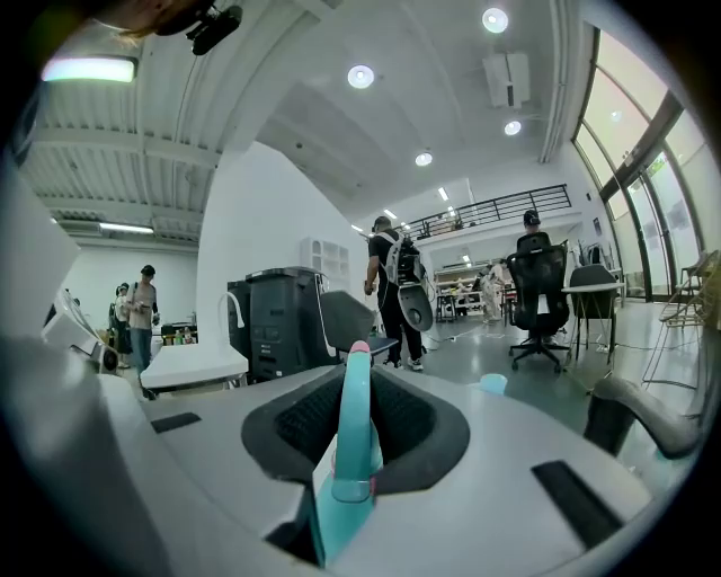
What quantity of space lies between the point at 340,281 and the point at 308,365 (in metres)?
2.17

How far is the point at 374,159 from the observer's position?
16.911 feet

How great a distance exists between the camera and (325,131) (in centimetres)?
403.4

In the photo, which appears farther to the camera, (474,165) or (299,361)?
(474,165)

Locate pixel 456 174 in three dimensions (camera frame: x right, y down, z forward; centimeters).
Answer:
(337.9, -389.9, 492.0)

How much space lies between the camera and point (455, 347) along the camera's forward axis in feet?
6.78

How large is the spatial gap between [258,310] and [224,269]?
458 millimetres

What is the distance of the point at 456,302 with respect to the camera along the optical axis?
4.64 meters

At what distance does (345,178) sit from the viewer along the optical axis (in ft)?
19.72

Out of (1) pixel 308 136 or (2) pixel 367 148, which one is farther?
(2) pixel 367 148

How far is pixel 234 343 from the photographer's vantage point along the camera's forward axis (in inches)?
49.17

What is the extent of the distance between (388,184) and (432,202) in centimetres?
187.0

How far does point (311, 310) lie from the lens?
4.270 ft

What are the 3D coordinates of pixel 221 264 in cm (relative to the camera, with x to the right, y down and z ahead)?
(-115.7, -16.9, 117.7)

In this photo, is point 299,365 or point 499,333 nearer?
point 299,365

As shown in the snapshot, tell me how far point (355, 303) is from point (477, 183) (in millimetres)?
6542

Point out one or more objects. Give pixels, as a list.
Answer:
- spray bottle (347,451)

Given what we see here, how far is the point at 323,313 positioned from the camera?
1169 mm
